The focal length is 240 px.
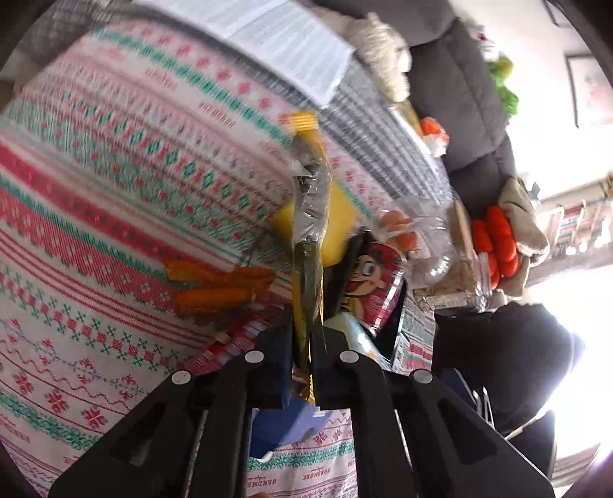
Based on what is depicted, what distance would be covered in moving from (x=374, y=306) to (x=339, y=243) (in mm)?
64

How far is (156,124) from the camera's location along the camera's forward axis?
13.8cm

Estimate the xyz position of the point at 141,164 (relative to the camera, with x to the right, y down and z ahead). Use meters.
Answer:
(-0.112, -0.062, 0.129)

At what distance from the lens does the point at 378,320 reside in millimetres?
192

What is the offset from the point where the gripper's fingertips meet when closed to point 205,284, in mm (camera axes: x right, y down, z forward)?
(-62, -15, 14)

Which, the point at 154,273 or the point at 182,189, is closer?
the point at 154,273

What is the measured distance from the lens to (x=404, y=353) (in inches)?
10.57

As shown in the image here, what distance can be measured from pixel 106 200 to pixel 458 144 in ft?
3.362

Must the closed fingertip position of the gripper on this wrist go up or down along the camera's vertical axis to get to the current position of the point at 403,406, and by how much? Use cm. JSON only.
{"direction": "down", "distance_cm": 1.8}

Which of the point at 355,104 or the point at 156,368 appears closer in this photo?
the point at 156,368

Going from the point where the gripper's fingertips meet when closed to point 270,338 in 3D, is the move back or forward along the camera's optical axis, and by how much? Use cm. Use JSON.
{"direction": "back", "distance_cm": 3.8}

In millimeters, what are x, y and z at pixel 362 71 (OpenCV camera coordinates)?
(102, -308, 302)

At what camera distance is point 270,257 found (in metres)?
0.193

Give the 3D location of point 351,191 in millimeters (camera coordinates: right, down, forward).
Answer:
(63, -79, 288)

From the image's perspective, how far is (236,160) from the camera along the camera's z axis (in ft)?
0.609

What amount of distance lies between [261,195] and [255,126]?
7.3 centimetres

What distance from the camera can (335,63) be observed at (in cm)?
24.6

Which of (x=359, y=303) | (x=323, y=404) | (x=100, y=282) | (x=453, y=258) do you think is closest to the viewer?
(x=323, y=404)

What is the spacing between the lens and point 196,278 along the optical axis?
141 mm

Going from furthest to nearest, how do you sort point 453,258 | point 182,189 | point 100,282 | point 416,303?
point 416,303, point 453,258, point 182,189, point 100,282

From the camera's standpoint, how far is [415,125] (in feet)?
1.549

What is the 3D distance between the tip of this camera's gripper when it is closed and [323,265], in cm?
7.2

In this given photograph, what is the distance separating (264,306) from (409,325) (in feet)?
0.910

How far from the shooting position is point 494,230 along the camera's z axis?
822 millimetres

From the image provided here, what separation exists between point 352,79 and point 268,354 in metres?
0.353

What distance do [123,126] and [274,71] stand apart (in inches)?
6.38

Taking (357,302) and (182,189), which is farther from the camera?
(357,302)
